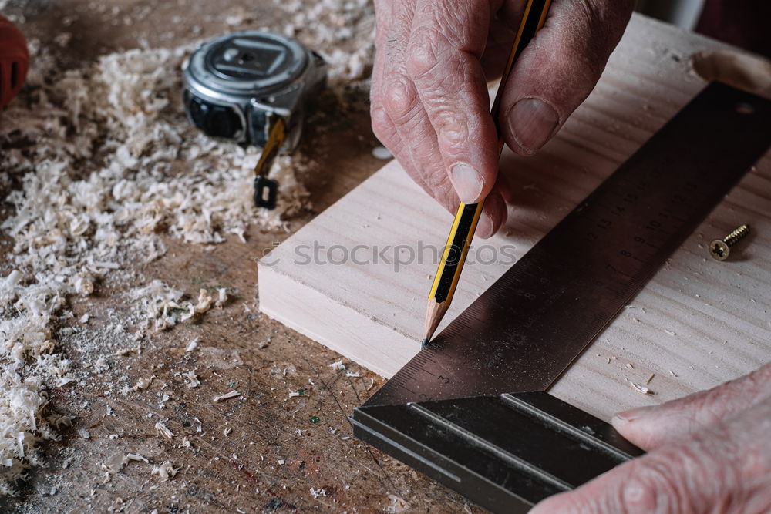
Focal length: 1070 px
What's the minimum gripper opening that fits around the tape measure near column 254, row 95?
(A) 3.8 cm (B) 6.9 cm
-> (B)
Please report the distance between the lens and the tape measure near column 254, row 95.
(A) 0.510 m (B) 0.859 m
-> (A)
